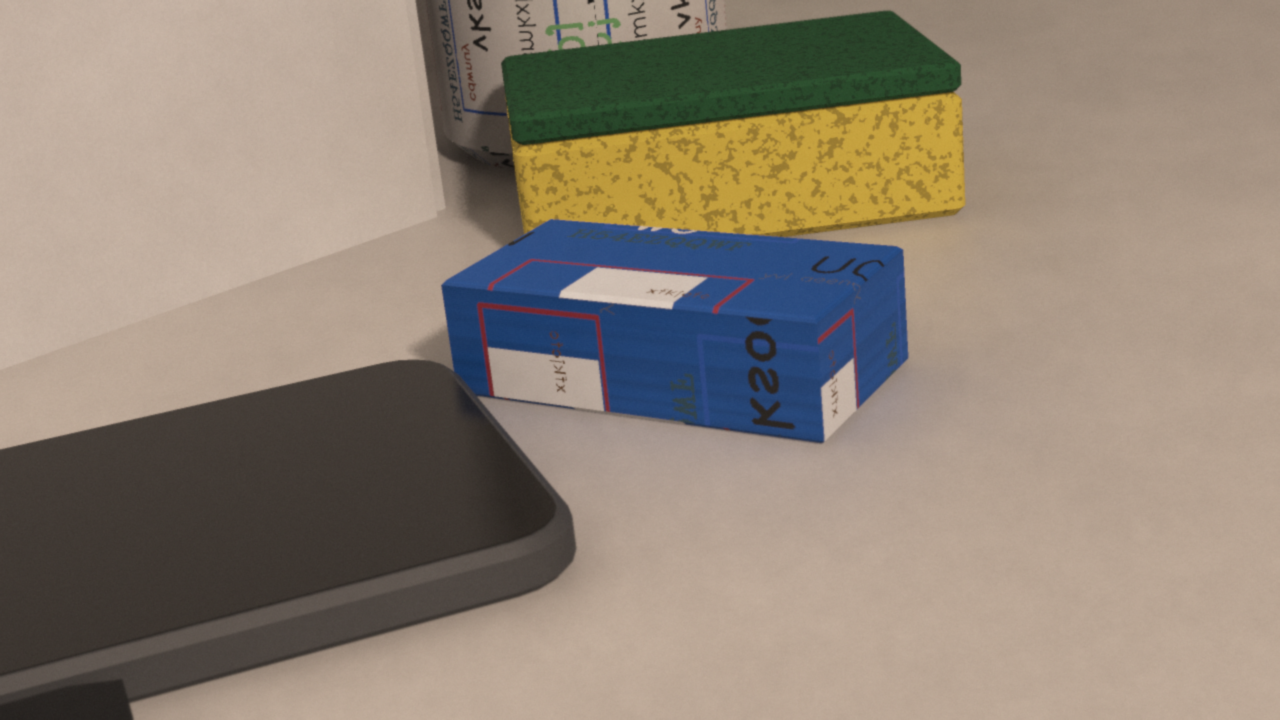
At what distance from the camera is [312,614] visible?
0.742ft

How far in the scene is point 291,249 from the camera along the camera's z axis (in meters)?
0.38

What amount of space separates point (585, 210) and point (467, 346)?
0.218 ft

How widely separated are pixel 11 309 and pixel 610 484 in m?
0.14

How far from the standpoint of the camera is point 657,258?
297 millimetres

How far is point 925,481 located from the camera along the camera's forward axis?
258mm

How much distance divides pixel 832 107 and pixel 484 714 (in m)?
0.18

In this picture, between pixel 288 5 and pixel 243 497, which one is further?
pixel 288 5

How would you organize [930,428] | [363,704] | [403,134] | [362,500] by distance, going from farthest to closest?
[403,134] → [930,428] → [362,500] → [363,704]

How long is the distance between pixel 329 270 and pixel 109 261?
0.05m

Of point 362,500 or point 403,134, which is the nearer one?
point 362,500

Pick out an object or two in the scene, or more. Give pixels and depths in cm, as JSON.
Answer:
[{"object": "sponge", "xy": [741, 129], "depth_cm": 35.5}]

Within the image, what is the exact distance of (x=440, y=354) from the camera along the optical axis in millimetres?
324

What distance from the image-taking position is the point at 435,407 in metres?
0.28

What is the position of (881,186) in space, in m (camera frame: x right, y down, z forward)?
(0.049, -0.035, 0.362)

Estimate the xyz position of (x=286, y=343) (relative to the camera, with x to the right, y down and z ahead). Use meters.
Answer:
(-0.066, -0.003, 0.337)

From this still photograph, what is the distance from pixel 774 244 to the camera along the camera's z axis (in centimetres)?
29.7

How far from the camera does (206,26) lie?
354 mm
